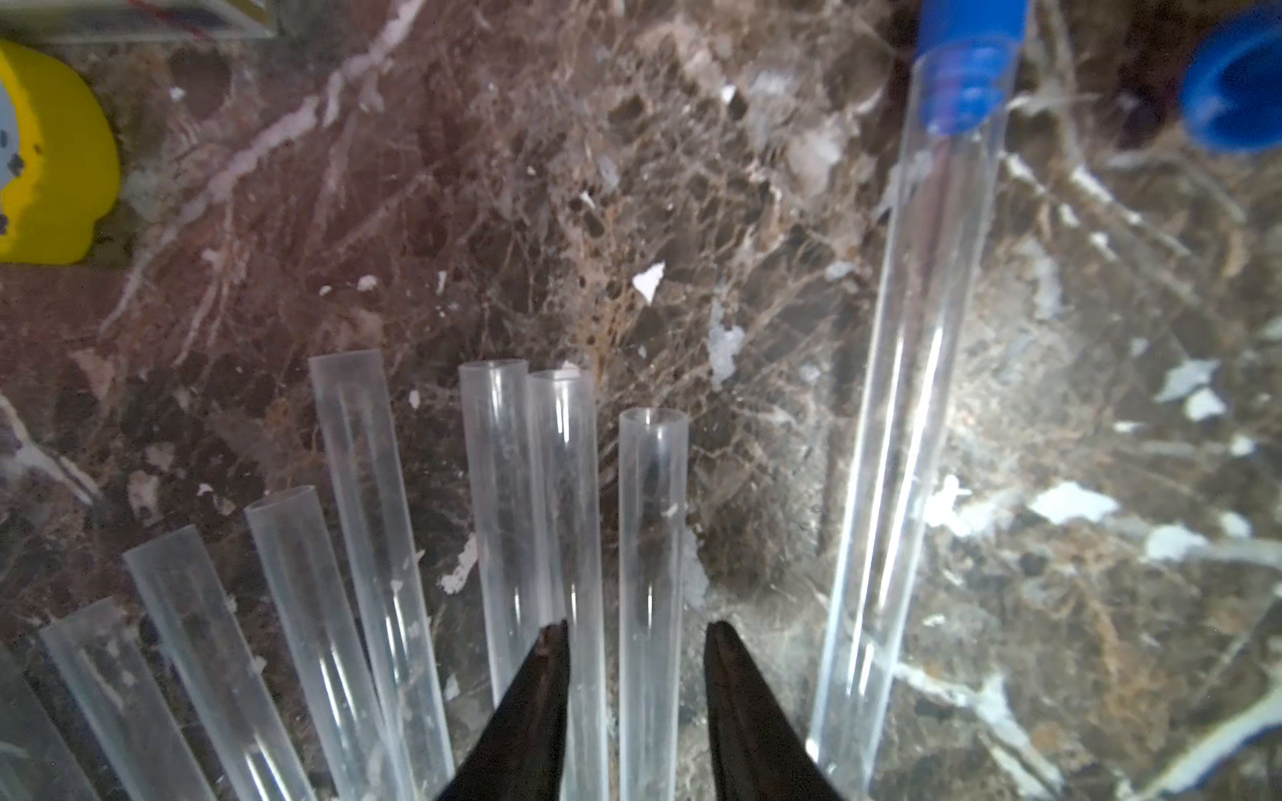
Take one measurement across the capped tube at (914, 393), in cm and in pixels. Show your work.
Actual size ~ 1.7 cm
Opposite edges: (863, 384), (948, 400)
Apparent size = sqrt((948 - 863)**2 + (400 - 384)**2) = 86 px
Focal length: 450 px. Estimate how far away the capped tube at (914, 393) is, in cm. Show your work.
Depth = focal length * actual size / apparent size = 450 * 1.7 / 86 = 8.9 cm
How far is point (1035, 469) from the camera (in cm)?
9.5
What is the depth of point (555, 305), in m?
0.10
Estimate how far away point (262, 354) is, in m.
0.12
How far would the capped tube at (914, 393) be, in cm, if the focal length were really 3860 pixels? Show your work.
Depth = focal length * actual size / apparent size = 3860 * 1.7 / 86 = 76.3 cm
